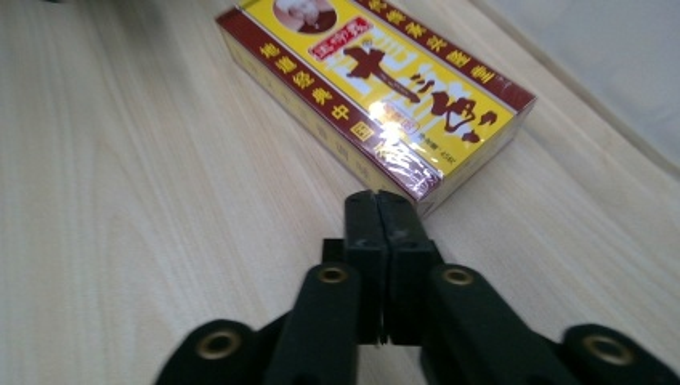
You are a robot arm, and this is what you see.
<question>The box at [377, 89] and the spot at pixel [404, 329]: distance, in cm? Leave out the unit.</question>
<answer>8.1</answer>
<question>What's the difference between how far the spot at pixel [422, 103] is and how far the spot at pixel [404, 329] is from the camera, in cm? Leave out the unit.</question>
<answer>4.2</answer>
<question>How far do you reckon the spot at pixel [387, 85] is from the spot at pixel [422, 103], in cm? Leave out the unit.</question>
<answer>1.4</answer>
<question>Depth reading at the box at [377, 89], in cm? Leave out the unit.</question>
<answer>12.3</answer>
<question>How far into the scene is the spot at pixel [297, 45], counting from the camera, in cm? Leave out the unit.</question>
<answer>13.6</answer>
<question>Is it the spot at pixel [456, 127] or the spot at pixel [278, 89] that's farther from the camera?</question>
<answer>spot at pixel [278, 89]</answer>
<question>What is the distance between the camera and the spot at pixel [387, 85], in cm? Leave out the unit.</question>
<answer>12.3</answer>
